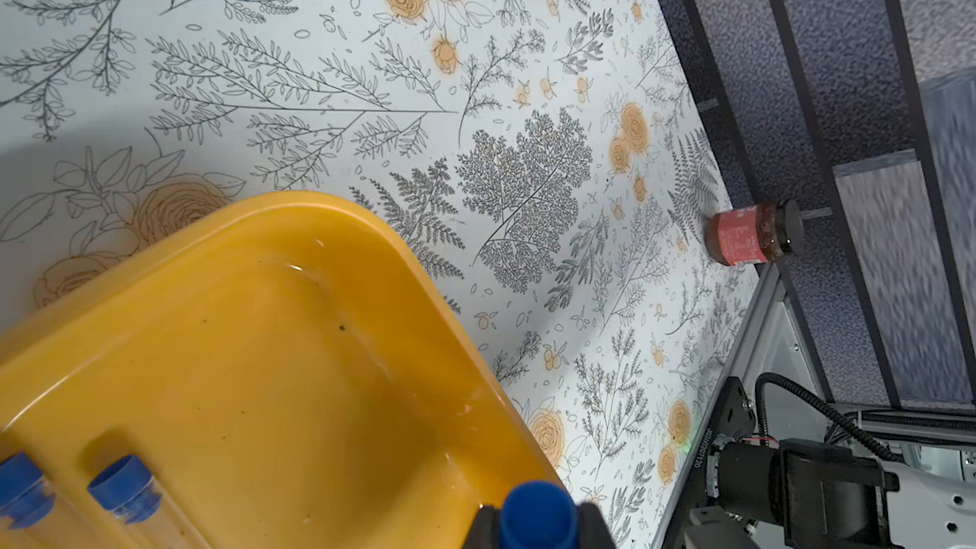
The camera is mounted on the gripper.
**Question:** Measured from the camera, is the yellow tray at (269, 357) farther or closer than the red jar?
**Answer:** closer

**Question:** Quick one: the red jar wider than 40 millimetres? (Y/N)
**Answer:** Y.

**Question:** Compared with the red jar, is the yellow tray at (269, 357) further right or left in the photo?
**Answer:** left

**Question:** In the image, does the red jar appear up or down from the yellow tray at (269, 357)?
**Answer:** up

